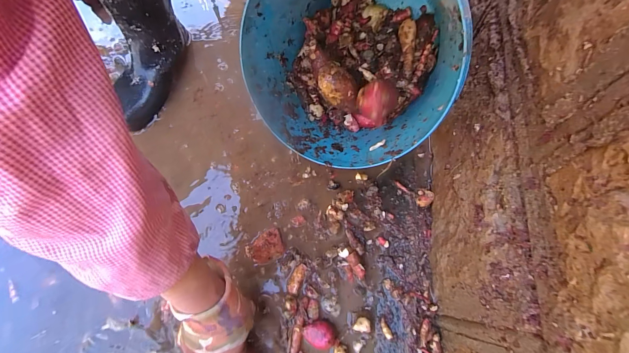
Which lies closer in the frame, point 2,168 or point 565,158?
point 2,168

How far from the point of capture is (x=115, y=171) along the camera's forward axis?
0.565 ft

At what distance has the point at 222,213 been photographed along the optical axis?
447 mm

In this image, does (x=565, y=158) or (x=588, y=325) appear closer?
(x=588, y=325)

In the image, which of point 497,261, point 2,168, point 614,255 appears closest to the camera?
point 2,168

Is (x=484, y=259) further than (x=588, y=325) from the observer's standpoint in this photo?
Yes

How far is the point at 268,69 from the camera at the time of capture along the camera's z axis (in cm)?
38.9

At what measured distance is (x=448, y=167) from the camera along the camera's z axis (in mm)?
402

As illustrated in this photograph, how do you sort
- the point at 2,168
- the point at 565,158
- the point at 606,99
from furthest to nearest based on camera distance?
the point at 565,158 → the point at 606,99 → the point at 2,168

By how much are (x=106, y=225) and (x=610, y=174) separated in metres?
0.329

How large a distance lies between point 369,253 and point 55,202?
1.189 feet

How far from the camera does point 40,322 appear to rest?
0.394 metres

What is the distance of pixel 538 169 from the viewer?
253mm

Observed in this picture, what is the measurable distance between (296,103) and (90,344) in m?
0.453

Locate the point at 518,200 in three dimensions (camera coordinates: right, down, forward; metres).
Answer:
(0.200, 0.024, 0.273)

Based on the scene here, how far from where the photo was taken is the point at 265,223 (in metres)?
0.443

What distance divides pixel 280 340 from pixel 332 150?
27.0 cm

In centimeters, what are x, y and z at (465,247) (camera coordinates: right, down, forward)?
(17.6, 8.3, 32.5)

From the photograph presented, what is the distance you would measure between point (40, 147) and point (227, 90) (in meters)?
0.417

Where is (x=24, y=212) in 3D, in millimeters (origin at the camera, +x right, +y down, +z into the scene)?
(-161, 20, 154)

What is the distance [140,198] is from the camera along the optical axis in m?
0.187

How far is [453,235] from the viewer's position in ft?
1.156

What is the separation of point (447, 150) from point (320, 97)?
0.212 m
